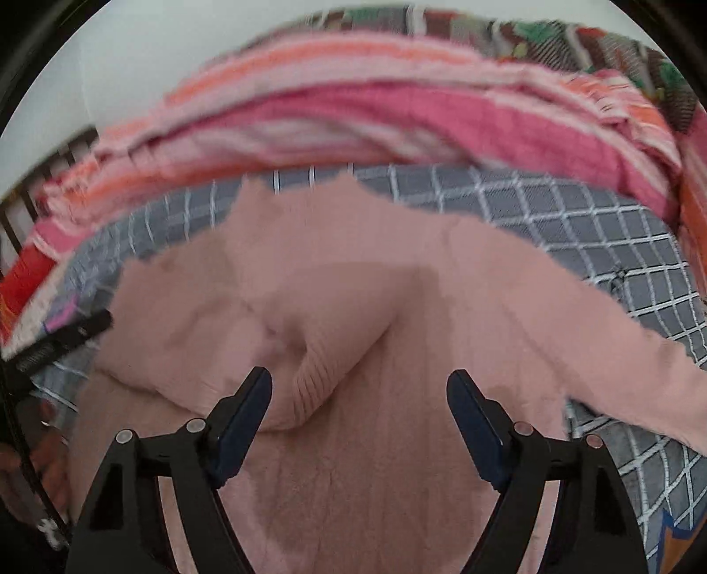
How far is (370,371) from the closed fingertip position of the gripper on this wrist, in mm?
15

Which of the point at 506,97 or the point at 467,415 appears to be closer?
the point at 467,415

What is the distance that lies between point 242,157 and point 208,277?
0.187 meters

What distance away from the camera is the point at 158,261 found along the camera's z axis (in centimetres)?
24.5

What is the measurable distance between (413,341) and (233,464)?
11.3cm

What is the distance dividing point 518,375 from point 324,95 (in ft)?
1.035

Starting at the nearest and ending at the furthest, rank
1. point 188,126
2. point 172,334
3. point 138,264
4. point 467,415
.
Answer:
point 467,415
point 172,334
point 138,264
point 188,126

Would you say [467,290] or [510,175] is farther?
[510,175]

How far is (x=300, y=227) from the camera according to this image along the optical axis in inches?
9.14

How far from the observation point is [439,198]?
0.795 ft

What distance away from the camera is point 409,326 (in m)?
0.159

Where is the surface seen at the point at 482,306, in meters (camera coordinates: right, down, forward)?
(0.079, 0.004, 0.163)

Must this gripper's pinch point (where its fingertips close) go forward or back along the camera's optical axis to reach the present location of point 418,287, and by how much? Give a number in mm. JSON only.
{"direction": "forward", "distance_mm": 49}

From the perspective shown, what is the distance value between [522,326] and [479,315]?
30mm

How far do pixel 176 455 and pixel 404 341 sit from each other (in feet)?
0.415

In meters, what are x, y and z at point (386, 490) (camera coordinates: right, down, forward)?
(0.012, 0.086, 0.102)

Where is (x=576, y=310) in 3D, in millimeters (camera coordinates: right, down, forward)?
(159, 7, 153)

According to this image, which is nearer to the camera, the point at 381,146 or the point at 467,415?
the point at 467,415

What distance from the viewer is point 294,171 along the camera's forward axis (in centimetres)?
27.9

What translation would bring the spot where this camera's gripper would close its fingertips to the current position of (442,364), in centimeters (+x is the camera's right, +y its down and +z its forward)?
(4.4, -0.2, 1.0)

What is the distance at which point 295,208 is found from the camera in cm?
24.8

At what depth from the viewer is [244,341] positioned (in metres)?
0.163

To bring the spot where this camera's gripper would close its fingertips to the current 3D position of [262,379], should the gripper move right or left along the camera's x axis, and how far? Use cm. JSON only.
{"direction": "left", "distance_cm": 3.9}

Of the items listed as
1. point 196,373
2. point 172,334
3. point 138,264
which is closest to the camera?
point 196,373

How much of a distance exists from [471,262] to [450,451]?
134 mm

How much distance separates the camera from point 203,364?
15.1 cm

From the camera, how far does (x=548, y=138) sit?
20.5 centimetres
